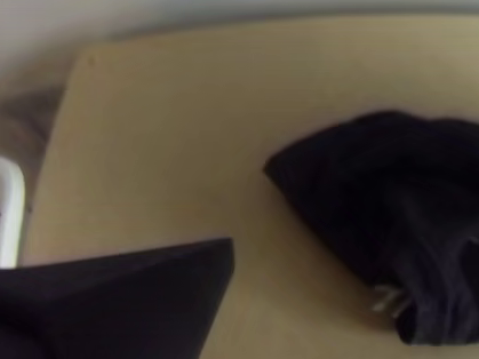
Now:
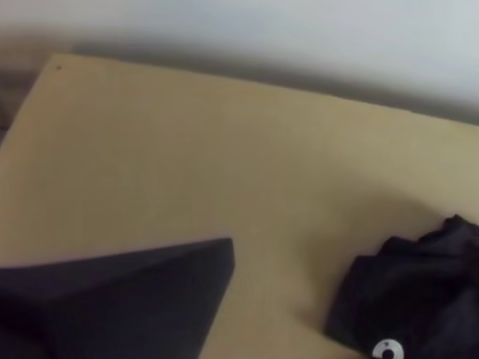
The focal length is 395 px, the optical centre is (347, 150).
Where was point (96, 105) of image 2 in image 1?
[144, 90]
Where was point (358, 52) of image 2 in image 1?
out of view
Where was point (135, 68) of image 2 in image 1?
[182, 35]
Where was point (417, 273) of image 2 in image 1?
out of view
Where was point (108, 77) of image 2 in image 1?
[151, 54]
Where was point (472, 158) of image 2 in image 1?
out of view
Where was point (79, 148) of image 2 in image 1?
[134, 145]
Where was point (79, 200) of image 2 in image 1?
[148, 210]
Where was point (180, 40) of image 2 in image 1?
out of view
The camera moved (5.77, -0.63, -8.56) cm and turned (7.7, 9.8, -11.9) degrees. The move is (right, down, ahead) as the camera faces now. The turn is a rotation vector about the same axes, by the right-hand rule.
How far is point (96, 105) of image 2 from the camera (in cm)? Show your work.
In image 1: (144, 90)
Lens distortion: too large to triangulate
Depth by eye ≈ 40.0 cm
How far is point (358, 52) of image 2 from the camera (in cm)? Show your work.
In image 1: out of view, so can't triangulate
Depth by eye ≈ 61.0 cm
